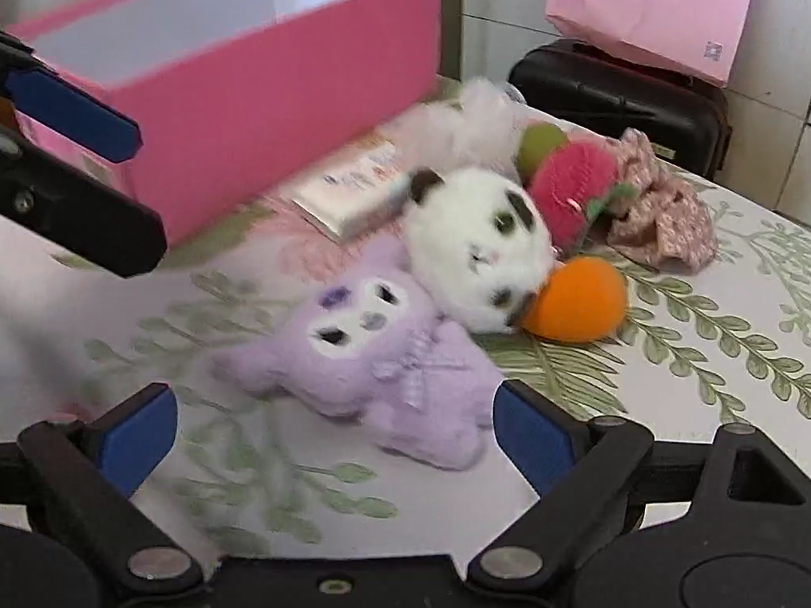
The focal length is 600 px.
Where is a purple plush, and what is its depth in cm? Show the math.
Position in the image: (370, 349)
Opposite edges: (305, 303), (425, 461)
Apparent span = sqrt((425 - 305)^2 + (461 - 303)^2) = 198 px
True span: about 8.7 cm
Depth = focal length * true span / apparent span = 600 * 8.7 / 198 = 26.4 cm
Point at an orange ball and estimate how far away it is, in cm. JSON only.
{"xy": [583, 302], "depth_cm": 25.9}
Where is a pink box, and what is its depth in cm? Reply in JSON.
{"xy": [251, 61], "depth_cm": 33.2}
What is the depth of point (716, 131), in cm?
74.6
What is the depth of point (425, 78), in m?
0.474
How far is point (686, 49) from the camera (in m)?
0.729
